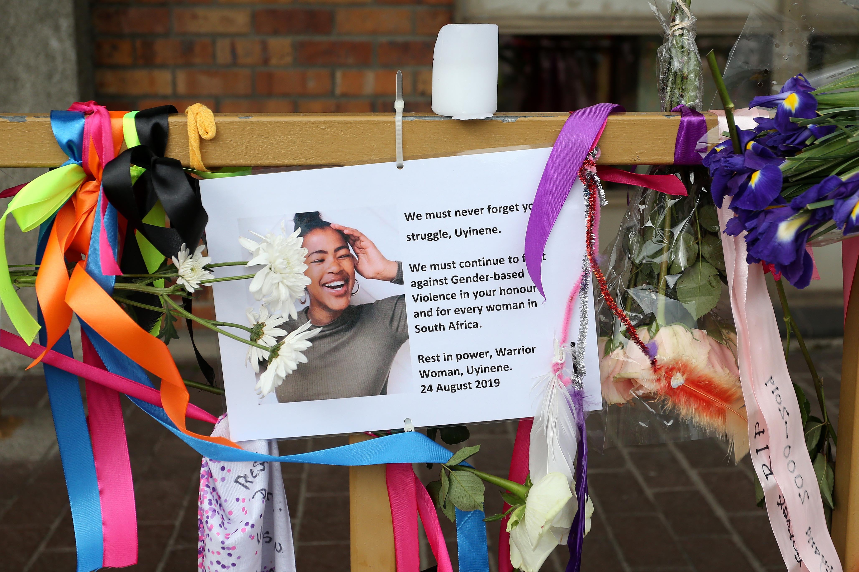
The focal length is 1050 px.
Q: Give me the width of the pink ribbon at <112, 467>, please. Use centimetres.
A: 2.8 cm.
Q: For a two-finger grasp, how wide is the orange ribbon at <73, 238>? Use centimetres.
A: 2.8 cm.
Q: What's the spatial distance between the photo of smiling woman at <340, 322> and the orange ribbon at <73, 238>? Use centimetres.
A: 20.7 cm.
